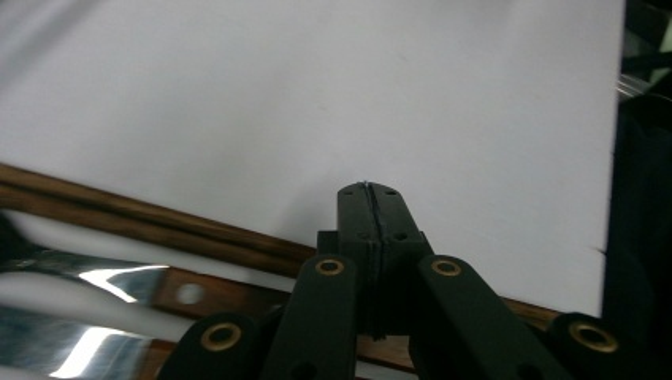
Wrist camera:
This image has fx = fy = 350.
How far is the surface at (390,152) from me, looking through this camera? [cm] About 13.9 cm.
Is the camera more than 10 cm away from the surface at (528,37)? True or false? true
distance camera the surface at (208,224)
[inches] 4.5 in.
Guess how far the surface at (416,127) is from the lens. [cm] The surface at (416,127) sits about 14.5 cm away.
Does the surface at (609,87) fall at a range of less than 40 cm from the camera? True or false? true
